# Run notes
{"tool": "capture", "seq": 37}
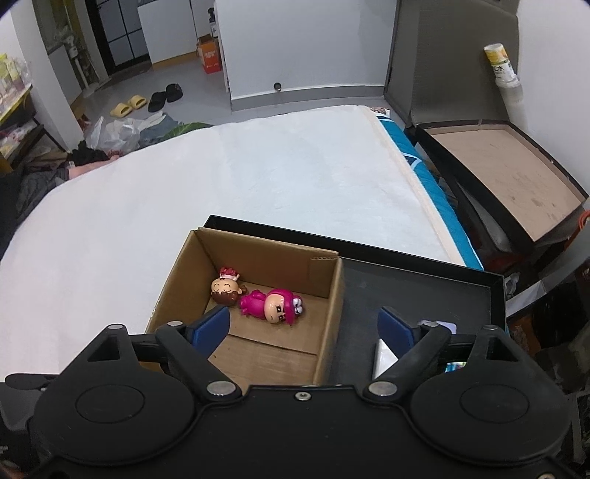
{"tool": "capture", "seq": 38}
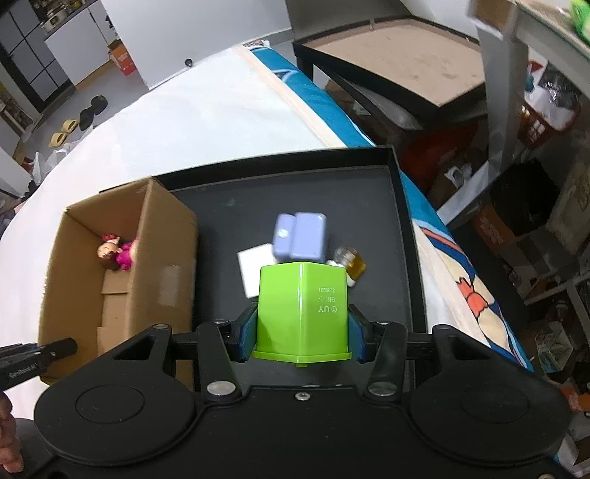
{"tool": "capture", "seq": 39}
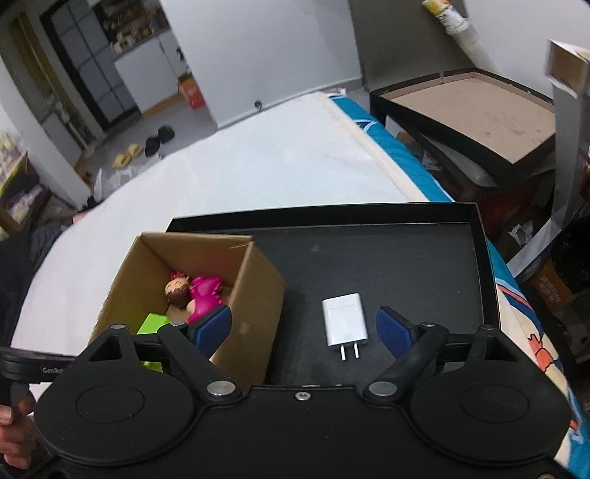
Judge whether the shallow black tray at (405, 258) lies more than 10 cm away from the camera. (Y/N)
Y
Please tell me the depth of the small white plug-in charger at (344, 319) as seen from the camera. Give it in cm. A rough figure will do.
22 cm
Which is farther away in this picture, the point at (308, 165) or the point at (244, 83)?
The point at (244, 83)
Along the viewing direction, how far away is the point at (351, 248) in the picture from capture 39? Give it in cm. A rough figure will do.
28 cm
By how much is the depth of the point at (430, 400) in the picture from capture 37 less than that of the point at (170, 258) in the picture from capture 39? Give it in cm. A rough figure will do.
22 cm
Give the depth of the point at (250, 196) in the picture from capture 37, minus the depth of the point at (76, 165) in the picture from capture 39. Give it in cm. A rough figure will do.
-152 cm
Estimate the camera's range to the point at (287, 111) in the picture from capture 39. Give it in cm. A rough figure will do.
50 cm
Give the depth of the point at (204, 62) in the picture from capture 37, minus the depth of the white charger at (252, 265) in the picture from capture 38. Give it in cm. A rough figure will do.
128 cm
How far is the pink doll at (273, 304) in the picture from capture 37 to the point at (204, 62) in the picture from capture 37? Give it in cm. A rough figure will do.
193 cm
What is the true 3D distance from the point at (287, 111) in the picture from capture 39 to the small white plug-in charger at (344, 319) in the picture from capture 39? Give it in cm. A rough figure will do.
43 cm
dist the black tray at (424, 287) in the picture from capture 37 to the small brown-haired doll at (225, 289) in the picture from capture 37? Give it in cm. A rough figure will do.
22 cm
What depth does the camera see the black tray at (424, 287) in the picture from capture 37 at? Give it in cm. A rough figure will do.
30 cm
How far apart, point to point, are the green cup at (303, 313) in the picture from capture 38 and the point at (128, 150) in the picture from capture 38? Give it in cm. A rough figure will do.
42 cm
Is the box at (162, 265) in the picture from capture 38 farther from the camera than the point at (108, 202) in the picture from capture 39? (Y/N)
N
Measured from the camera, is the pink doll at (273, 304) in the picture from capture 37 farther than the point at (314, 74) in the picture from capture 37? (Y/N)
N
